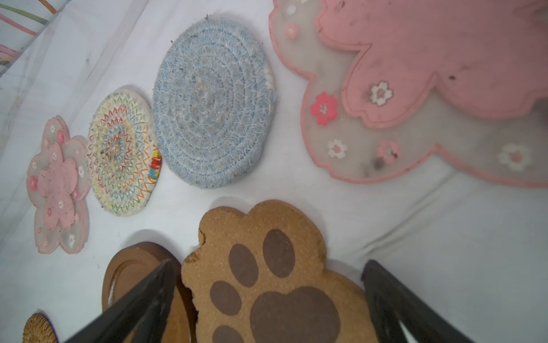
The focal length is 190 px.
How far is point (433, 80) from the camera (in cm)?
8.4
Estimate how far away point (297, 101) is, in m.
0.11
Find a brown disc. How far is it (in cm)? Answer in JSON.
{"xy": [136, 260], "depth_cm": 15.5}
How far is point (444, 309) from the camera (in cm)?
8.4
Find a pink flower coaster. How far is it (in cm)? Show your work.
Location: (58, 175)
Edges: (58, 118), (58, 245)
Apparent size = 245 - 118 = 127 px
Actual size ≈ 14.2 cm
Depth = focal length × actual size / apparent size = 190 × 14.2 / 127 = 21.2 cm
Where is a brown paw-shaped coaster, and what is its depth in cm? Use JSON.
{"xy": [267, 294], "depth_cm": 11.2}
